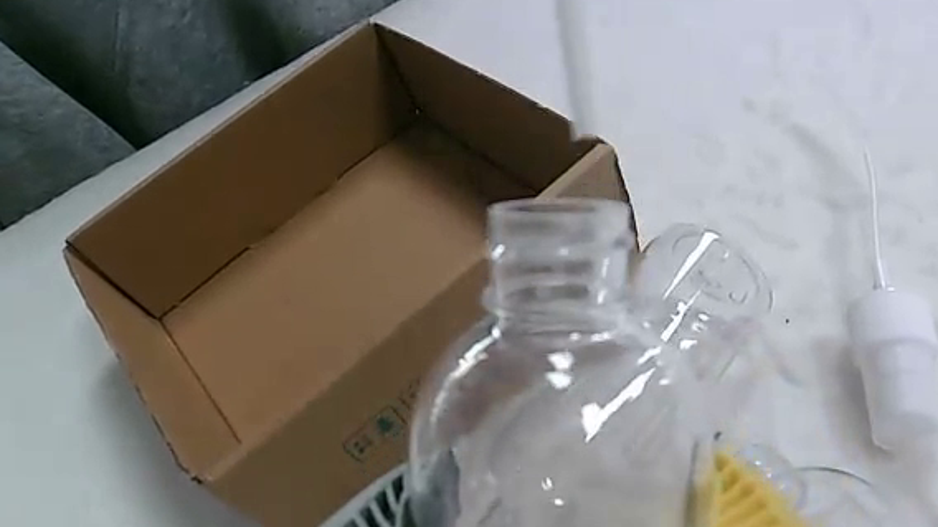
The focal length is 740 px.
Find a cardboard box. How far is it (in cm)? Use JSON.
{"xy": [276, 286], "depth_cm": 38.9}
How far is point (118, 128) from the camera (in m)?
0.516
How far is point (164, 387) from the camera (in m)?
0.310
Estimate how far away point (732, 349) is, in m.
0.262
